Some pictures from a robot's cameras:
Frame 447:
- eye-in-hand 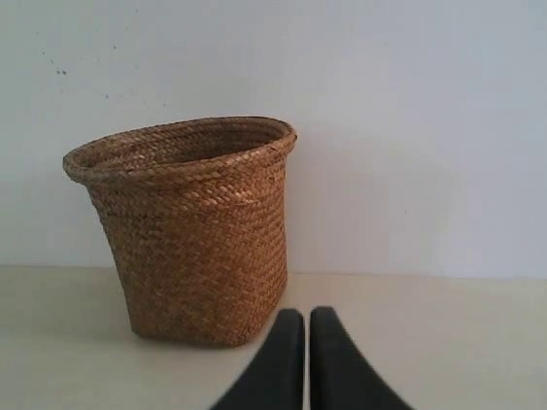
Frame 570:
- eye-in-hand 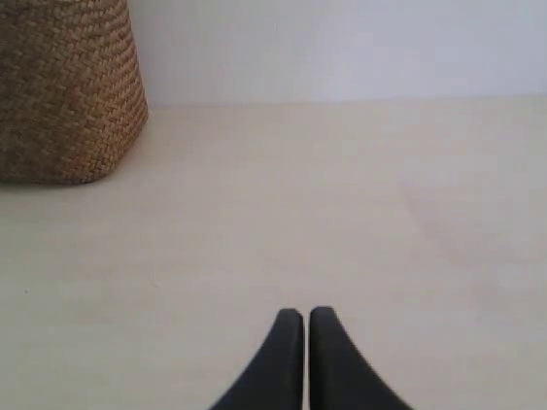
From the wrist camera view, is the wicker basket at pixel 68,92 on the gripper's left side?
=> yes
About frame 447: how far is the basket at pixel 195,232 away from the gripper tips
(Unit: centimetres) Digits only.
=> 37.2
